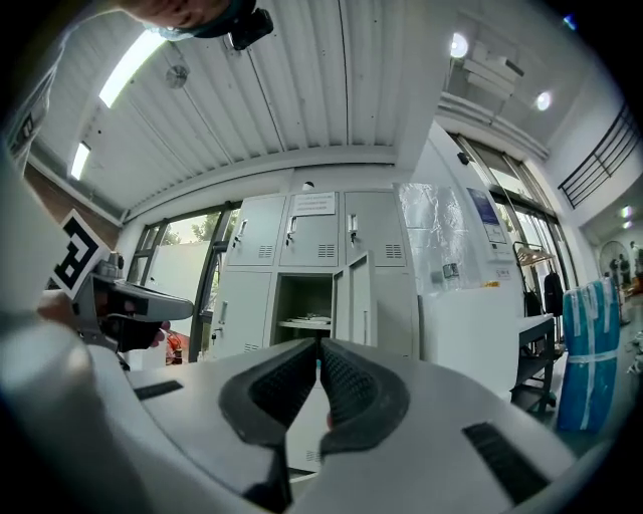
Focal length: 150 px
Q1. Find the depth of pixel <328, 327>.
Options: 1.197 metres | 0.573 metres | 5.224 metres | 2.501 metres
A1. 0.573 metres

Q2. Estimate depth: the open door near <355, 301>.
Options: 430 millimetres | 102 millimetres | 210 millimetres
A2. 430 millimetres

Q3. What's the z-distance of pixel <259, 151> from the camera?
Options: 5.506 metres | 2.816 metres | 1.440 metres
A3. 1.440 metres

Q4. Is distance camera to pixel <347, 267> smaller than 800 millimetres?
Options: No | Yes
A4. Yes

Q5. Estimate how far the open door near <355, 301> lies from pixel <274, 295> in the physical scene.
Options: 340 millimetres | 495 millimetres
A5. 340 millimetres

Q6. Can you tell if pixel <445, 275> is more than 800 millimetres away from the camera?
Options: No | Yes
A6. No

